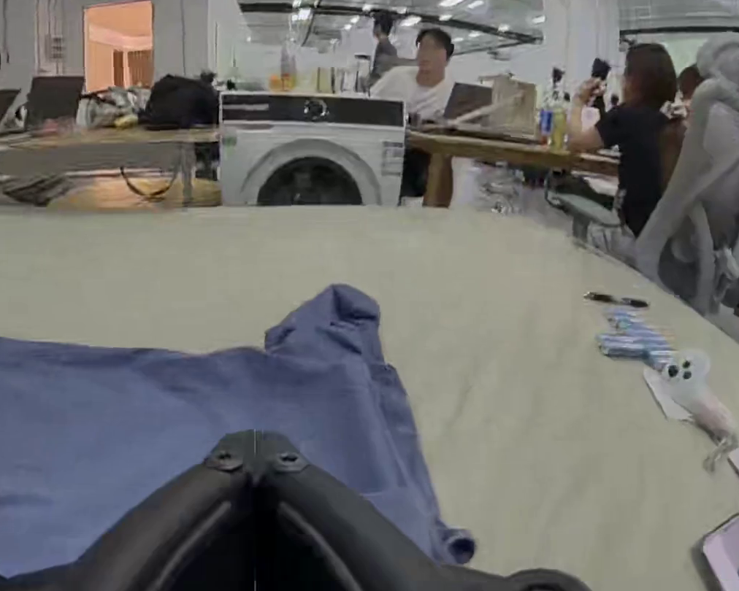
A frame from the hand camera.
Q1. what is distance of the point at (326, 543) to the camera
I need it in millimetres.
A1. About 72 mm

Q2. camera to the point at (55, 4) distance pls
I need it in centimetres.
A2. About 365.3 cm

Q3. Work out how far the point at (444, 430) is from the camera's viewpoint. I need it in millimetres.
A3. About 352 mm

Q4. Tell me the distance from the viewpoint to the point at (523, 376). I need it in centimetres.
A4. About 43.3 cm

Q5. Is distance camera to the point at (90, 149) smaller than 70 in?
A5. Yes

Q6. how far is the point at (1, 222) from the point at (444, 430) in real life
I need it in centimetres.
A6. About 98.4 cm

